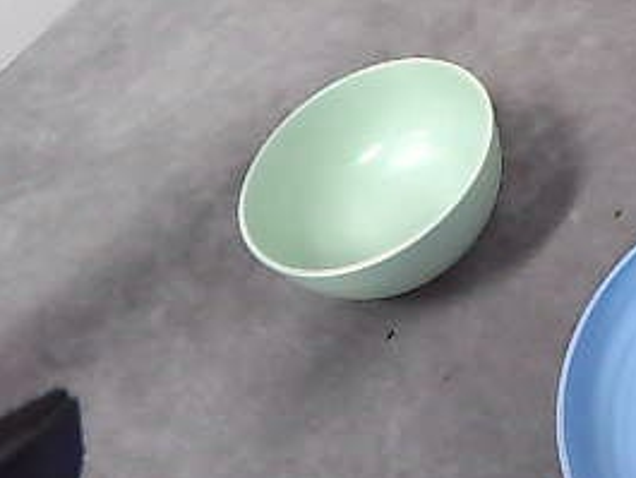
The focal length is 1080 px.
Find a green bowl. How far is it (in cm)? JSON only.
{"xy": [370, 190], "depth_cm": 57.4}
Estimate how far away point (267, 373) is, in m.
0.527
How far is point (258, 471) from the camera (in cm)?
48.8
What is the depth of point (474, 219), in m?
0.496
